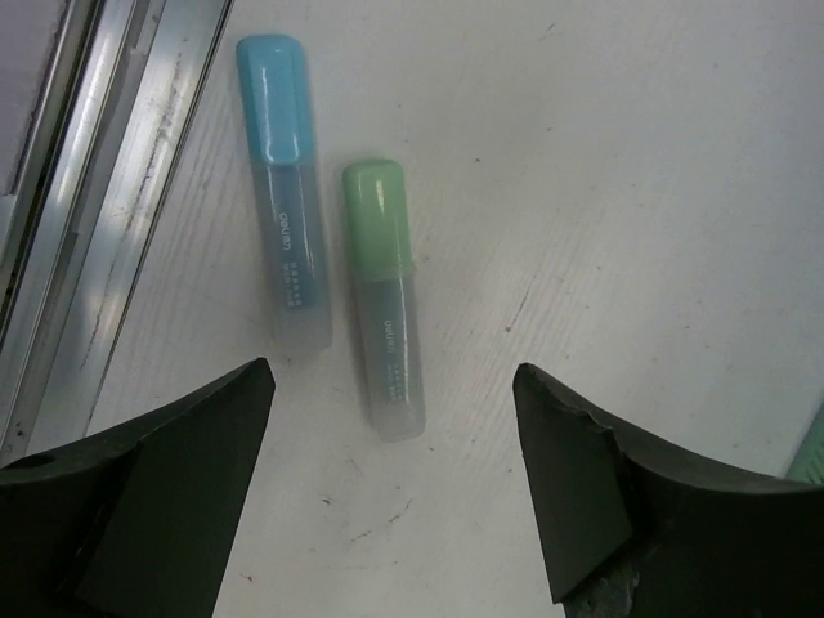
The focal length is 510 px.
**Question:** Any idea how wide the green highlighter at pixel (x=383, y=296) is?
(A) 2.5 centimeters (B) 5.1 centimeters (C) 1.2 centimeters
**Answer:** A

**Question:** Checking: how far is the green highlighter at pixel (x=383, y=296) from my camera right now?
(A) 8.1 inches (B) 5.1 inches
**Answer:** A

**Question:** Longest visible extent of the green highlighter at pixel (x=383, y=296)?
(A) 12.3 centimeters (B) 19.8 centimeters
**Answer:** A

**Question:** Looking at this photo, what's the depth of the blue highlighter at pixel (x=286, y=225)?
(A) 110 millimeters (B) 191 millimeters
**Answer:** B

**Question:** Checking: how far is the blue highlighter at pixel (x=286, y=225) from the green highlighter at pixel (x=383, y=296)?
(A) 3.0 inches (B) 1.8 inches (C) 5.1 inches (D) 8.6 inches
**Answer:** B

